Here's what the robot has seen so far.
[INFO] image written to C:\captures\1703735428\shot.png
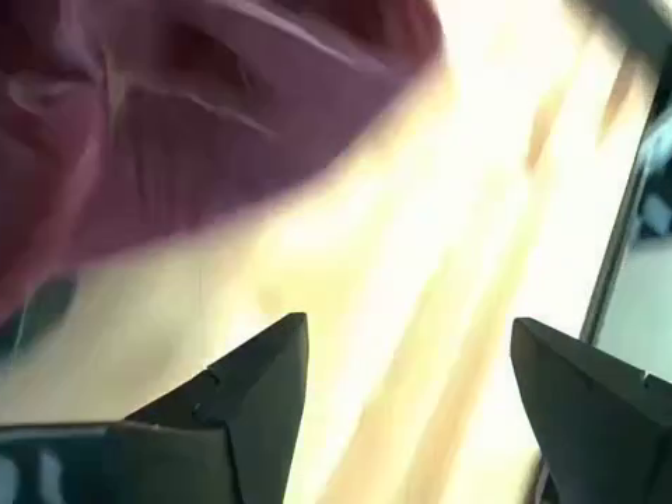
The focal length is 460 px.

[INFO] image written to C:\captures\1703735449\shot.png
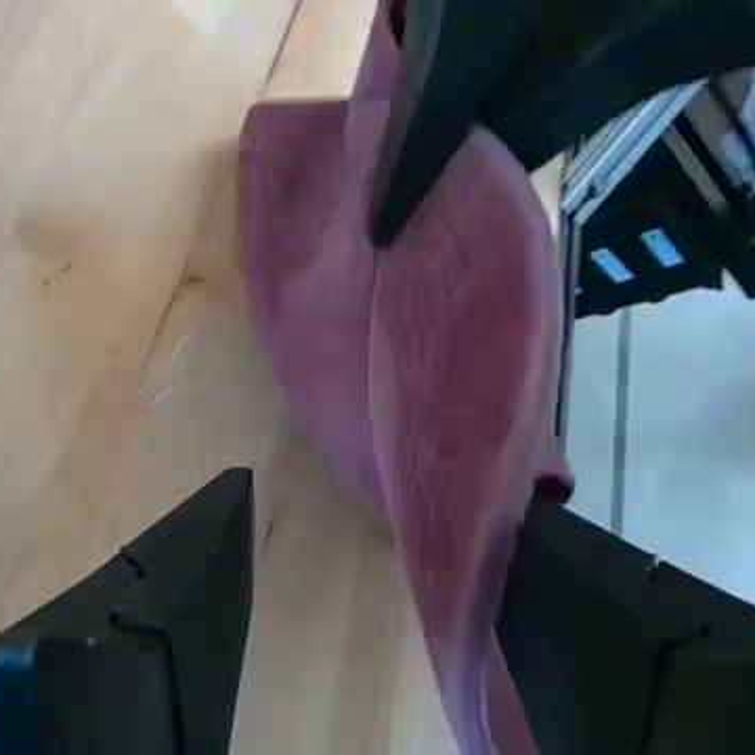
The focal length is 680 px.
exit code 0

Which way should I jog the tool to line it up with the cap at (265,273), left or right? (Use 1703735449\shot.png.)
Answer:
left
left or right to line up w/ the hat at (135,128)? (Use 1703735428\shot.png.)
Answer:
left
